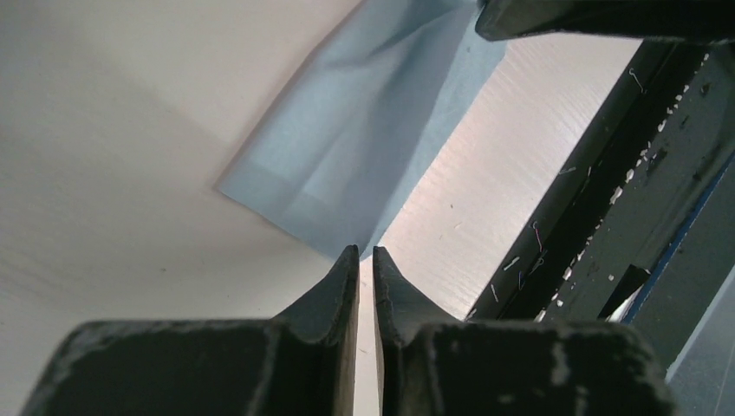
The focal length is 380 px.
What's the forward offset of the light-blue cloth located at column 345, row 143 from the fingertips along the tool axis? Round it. about 4 centimetres
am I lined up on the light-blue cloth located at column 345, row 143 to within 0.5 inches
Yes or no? no
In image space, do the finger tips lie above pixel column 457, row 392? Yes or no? yes
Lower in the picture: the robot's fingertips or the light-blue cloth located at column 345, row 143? the robot's fingertips
